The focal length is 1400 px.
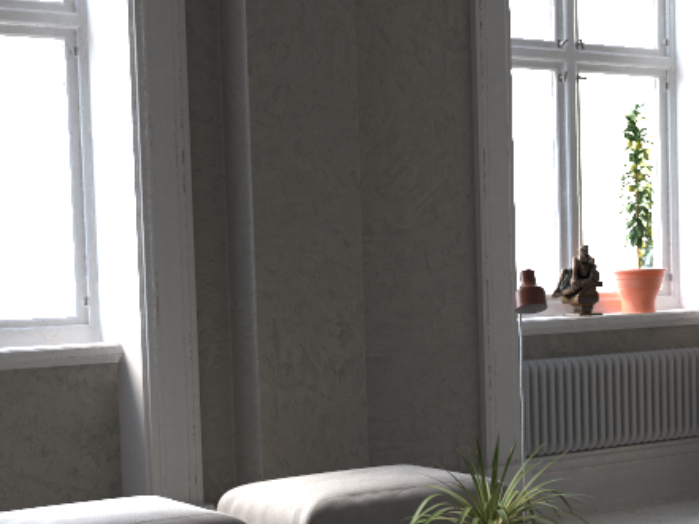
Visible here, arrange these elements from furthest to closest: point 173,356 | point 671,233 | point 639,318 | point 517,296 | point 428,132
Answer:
point 671,233
point 639,318
point 428,132
point 173,356
point 517,296

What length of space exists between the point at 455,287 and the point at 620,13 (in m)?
6.60

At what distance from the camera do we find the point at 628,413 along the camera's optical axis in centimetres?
645

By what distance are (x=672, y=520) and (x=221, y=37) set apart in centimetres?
289

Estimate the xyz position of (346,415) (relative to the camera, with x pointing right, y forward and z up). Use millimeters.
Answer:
(-12, 5226, -576)

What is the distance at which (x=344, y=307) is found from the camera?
524 centimetres

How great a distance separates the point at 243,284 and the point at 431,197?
3.31 feet

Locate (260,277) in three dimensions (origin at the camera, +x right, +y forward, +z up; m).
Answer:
(-0.32, 5.04, -0.06)

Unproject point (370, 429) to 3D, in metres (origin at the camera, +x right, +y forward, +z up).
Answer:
(0.08, 5.53, -0.67)

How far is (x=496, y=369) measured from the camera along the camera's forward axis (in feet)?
19.2

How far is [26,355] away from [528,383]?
227 cm

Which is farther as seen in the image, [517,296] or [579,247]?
[579,247]

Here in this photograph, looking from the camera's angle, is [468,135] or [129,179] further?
[468,135]

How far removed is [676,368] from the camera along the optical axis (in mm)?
6634

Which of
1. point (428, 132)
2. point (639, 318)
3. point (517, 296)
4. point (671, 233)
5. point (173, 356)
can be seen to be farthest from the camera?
point (671, 233)

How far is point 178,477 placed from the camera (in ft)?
16.5

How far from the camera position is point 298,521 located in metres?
4.12

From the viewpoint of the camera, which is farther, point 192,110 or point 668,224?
point 668,224

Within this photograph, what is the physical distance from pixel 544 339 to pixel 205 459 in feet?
6.17

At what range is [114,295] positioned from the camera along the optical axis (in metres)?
5.17

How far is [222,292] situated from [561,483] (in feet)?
6.71

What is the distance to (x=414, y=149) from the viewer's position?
5676 millimetres

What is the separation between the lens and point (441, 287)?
18.8 feet
